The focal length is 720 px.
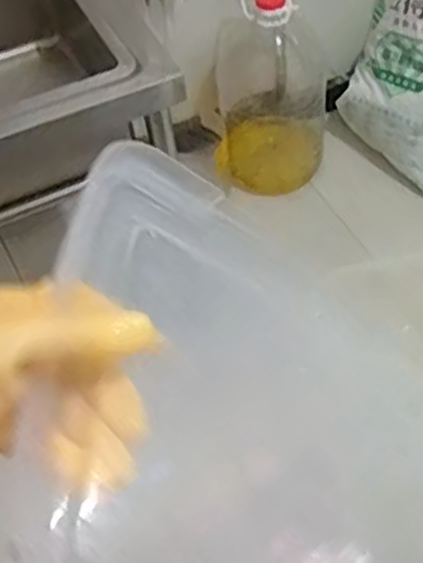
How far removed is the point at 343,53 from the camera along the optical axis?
182.9 centimetres

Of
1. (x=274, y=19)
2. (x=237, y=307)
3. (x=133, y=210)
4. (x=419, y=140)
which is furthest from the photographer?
(x=419, y=140)

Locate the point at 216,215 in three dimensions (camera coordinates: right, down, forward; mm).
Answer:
(4, -42, 474)

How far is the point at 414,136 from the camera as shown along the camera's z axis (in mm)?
1725

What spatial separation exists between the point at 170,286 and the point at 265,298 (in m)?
0.07

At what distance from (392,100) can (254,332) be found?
139.4 cm

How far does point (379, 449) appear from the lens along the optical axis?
0.51 metres

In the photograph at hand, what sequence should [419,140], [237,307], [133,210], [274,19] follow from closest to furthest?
[133,210], [237,307], [274,19], [419,140]

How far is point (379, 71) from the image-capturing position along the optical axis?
5.795ft

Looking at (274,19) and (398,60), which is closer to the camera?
(274,19)

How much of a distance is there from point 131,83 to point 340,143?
2.945 feet

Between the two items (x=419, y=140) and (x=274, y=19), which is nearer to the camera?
(x=274, y=19)

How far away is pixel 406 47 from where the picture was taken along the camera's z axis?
1.72 metres

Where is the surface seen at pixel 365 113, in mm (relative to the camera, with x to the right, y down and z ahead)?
(380, -410, 1787)

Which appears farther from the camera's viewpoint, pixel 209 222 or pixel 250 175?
pixel 250 175

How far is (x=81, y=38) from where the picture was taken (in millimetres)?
1496

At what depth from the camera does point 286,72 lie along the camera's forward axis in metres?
1.78

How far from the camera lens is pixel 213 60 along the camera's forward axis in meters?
1.77

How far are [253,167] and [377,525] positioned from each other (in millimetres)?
1434

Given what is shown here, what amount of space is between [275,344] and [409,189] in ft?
4.63

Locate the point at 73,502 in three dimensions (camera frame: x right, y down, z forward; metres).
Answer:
(-0.065, 0.104, 0.333)

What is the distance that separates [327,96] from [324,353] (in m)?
1.49

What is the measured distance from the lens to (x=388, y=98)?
69.19 inches
